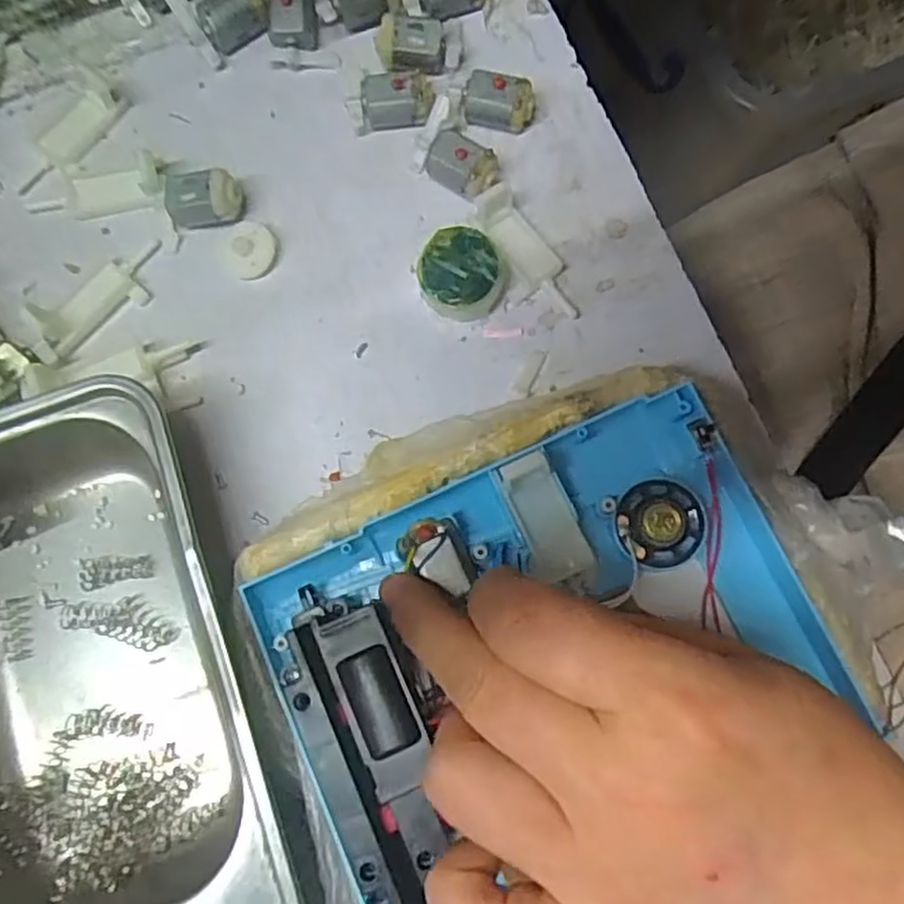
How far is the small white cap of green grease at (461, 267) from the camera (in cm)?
28.0
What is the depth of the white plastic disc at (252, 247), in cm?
28.7
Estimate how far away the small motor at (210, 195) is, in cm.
28.6
